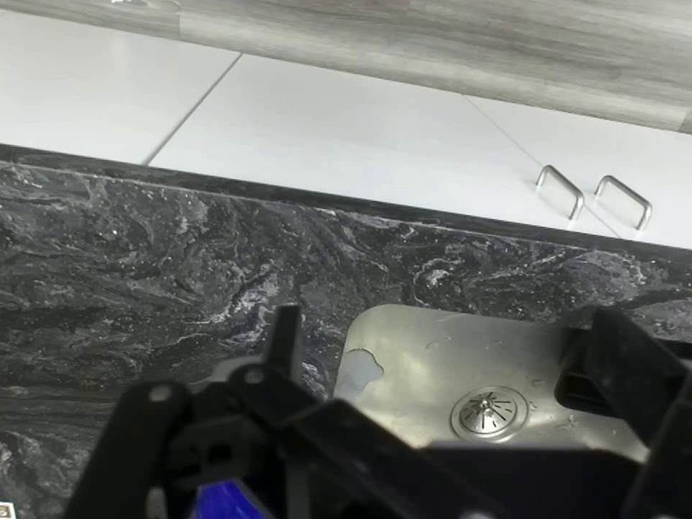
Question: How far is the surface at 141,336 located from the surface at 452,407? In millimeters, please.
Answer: 473

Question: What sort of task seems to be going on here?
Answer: A kitchen task at the sink

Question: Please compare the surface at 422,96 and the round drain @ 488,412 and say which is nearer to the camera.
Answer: round drain @ 488,412

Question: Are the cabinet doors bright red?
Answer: No, they are white

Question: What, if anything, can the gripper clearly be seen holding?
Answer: Nothing clearly visible

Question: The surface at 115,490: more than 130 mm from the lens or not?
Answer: No

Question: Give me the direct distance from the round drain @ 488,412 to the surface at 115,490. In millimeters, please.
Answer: 788

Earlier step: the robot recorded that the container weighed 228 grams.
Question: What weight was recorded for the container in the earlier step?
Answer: The container's recorded weight was 228 grams.

